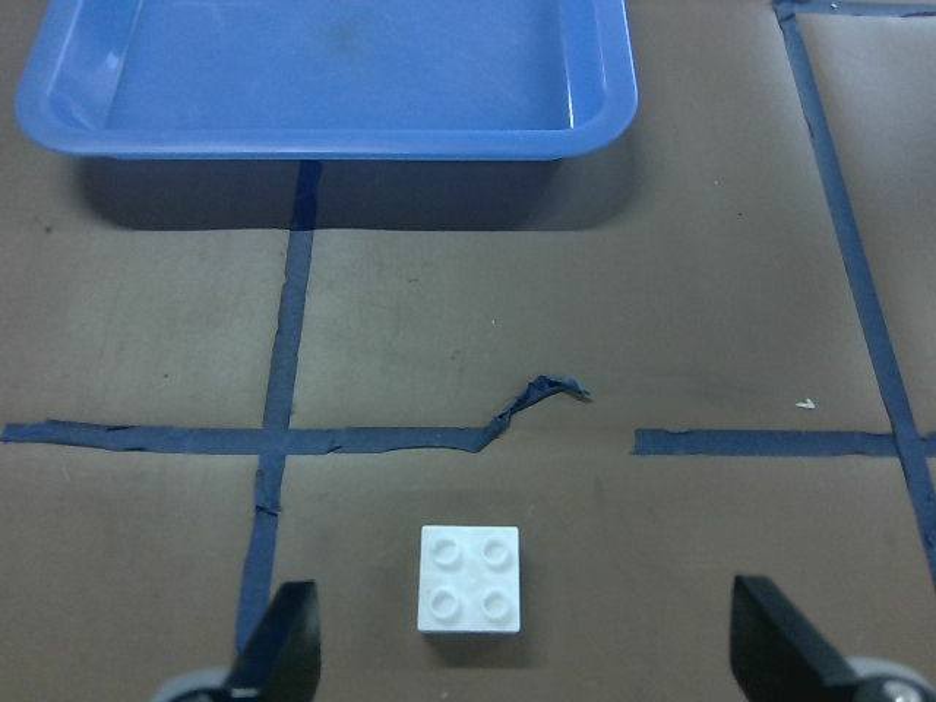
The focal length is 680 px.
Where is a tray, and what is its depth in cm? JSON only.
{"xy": [127, 79], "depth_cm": 32.3}
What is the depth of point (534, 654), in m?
0.223
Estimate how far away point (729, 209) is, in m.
0.301
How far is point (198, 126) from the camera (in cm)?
31.1
